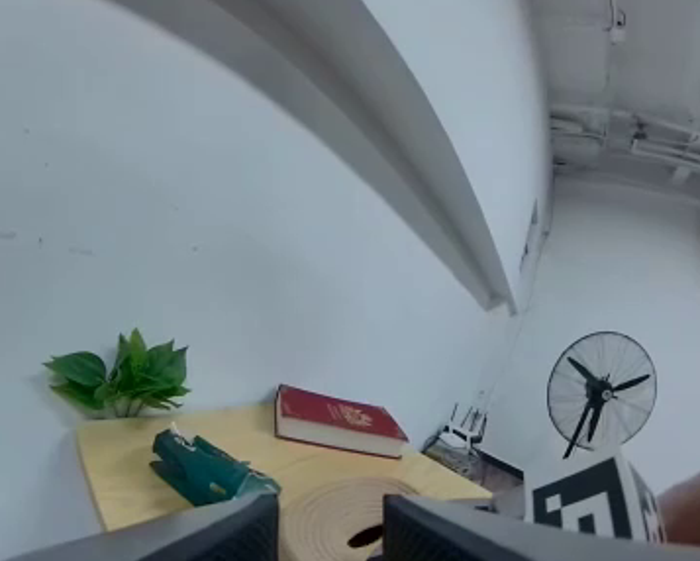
Determine whether point 589,485 is positioned farther from the camera than point 373,385. Write 1 for yes and 0 for no.
0
Point 514,208 further away than point 153,140? Write 1 for yes and 0 for no.
1
From where this photo was taken, how far away is point 153,148? Measure in metres.
0.383m
How far does the camera sit from point 334,350? Measure in metres.
0.799m
How far is point 153,140 from point 514,208? Measure in metres.
1.650m
